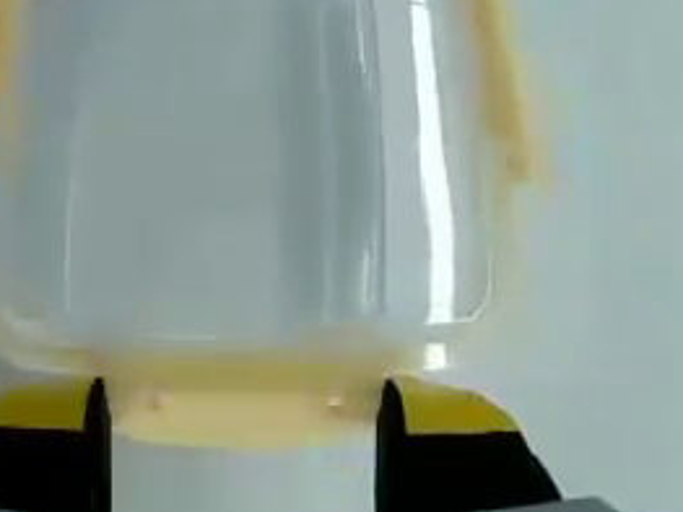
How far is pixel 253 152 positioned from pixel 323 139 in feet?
0.087

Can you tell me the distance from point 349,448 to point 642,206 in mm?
188

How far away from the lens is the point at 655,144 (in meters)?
0.267

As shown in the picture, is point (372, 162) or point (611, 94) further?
point (611, 94)

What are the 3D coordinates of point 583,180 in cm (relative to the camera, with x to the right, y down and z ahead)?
(11.9, -3.1, 24.9)

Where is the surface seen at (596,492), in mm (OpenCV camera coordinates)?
(130, 123, 238)

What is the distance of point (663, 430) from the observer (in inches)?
9.96

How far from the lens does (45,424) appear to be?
3.24 inches

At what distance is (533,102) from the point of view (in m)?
0.244

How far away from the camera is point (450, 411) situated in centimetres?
10.1

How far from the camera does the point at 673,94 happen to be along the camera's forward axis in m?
0.278

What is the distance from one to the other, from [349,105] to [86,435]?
156mm

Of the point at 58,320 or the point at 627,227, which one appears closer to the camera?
the point at 58,320

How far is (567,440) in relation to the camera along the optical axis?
235mm

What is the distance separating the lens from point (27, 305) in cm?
16.9

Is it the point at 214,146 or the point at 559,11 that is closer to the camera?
the point at 214,146

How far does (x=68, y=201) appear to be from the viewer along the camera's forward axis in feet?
0.568

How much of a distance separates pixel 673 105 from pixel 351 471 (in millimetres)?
263

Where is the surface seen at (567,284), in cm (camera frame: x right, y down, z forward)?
(10.5, 1.7, 24.1)

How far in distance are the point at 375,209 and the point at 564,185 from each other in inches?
4.12

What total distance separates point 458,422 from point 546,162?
0.582 ft
